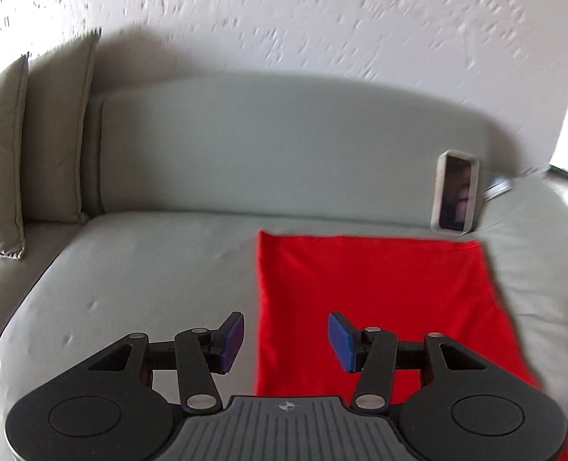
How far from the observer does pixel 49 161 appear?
46.8cm

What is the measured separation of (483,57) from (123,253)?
2.798 feet

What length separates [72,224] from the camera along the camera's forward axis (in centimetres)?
53.8

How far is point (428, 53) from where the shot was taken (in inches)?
18.87

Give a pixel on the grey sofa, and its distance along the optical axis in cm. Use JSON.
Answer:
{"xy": [129, 287], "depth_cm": 37.7}

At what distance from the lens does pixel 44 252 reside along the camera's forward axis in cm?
44.8

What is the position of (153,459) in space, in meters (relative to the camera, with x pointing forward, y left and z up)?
(0.038, 0.025, -0.043)

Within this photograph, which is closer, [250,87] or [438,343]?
[438,343]

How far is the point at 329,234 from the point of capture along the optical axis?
1.613 feet

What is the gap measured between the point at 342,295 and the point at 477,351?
0.687 ft

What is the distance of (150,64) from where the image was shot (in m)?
0.557

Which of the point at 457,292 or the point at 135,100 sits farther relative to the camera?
the point at 135,100

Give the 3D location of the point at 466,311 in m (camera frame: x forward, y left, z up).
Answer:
(0.346, -0.267, -0.115)

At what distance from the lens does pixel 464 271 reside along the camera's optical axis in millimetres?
408

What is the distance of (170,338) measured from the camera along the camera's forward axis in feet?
1.037

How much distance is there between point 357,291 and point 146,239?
36.2 centimetres

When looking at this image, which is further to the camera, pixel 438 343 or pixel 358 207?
pixel 358 207

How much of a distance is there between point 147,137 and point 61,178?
0.228 m
